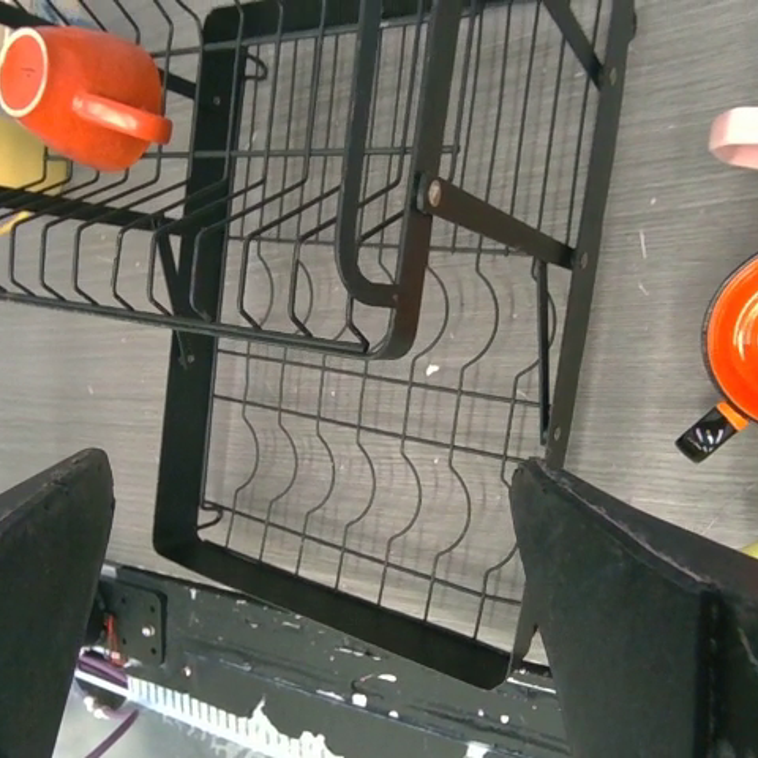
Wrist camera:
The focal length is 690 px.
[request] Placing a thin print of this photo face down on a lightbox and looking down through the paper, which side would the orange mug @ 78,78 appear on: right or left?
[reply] right
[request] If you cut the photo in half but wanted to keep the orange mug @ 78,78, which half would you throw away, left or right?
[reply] right
